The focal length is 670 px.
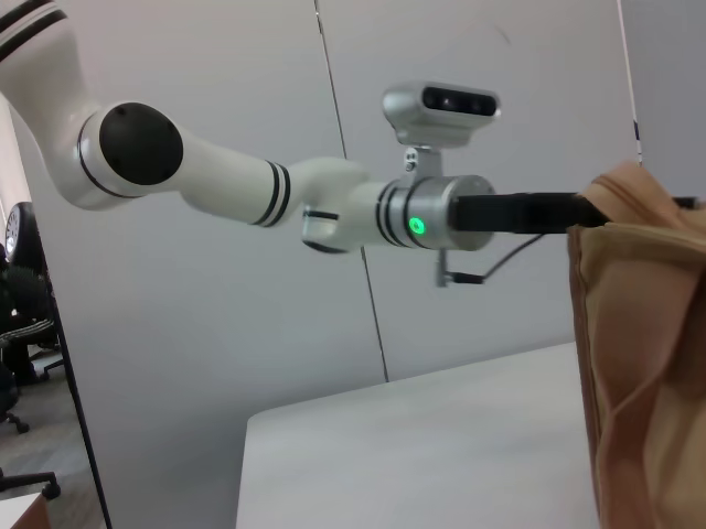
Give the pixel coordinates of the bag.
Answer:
[645, 353]

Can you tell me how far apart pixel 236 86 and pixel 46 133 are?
1.295 feet

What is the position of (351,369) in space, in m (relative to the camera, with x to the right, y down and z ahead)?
(-0.013, 0.143, 0.916)

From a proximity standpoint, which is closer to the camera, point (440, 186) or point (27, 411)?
point (440, 186)

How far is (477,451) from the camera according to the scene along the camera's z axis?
669 millimetres

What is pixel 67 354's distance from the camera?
2.809ft

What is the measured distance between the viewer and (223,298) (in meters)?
0.872

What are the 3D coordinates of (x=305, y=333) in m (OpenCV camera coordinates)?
(-0.075, 0.091, 0.898)

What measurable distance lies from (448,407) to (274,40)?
50.0 cm

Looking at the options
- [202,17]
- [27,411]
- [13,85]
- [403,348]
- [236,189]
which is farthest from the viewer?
[27,411]

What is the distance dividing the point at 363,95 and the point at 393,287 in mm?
257

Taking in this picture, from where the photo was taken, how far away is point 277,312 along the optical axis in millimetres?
887

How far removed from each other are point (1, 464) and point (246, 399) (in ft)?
10.816

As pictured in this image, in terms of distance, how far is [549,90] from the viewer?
0.909 metres

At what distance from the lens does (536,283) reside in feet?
3.103

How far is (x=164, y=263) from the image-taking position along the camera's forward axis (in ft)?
2.800

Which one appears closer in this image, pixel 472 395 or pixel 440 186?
pixel 440 186

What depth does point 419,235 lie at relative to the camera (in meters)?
0.510
